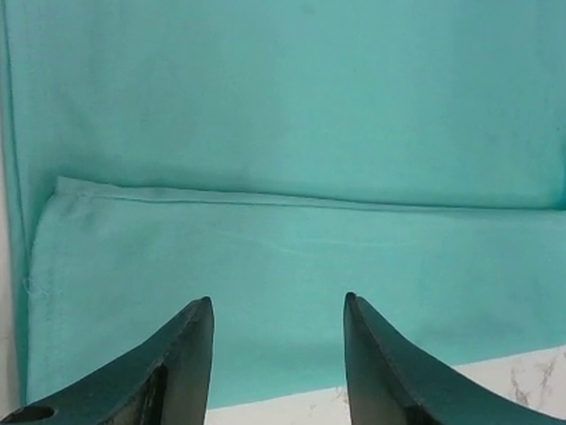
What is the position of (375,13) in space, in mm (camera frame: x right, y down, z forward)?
(53, -115, 319)

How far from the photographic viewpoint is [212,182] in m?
0.286

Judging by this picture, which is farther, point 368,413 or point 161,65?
point 161,65

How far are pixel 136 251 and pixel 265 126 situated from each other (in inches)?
3.72

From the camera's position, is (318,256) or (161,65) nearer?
(161,65)

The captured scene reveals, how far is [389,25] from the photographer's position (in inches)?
12.73

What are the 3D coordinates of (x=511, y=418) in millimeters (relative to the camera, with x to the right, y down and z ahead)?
(29, 27, 68)

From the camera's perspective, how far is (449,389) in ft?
0.272

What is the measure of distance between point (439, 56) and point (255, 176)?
0.473 ft

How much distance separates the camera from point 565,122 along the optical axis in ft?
1.314

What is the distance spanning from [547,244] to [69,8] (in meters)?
0.353

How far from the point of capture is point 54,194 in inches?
9.88

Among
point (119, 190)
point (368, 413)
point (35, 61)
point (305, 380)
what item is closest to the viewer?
point (368, 413)

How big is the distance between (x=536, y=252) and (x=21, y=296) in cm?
34.5

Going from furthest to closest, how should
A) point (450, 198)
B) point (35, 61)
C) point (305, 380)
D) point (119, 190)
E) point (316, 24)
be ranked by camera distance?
point (450, 198)
point (305, 380)
point (316, 24)
point (119, 190)
point (35, 61)

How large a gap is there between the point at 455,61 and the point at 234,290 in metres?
0.201

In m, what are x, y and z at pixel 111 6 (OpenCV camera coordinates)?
(-0.080, -0.095, 0.255)

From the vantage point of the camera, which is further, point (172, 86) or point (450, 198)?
point (450, 198)

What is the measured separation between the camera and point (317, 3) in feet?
0.990

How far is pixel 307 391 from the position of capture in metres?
0.324

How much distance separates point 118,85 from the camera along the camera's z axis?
260mm

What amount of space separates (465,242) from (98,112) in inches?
9.73

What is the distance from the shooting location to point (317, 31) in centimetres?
30.3
